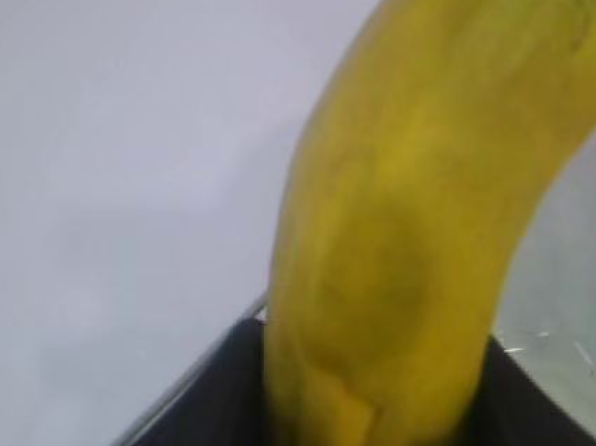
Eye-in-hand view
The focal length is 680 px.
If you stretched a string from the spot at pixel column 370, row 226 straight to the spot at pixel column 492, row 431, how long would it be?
3.1 cm.
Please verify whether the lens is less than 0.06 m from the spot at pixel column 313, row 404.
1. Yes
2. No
2. No
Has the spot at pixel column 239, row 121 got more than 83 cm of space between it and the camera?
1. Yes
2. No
2. No
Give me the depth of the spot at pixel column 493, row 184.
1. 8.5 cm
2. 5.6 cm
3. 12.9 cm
1. 8.5 cm
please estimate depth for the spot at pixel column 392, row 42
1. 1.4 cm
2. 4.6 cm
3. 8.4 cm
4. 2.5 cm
3. 8.4 cm
